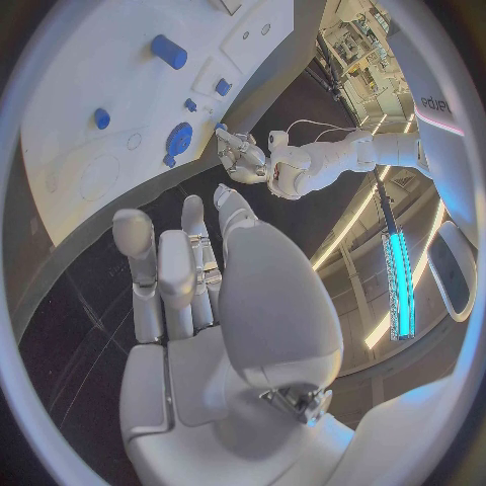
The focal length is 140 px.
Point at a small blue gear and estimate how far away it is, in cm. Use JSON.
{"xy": [179, 139], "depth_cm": 21.2}
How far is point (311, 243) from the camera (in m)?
1.249
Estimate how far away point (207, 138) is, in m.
0.336
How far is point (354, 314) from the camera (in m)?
1.912
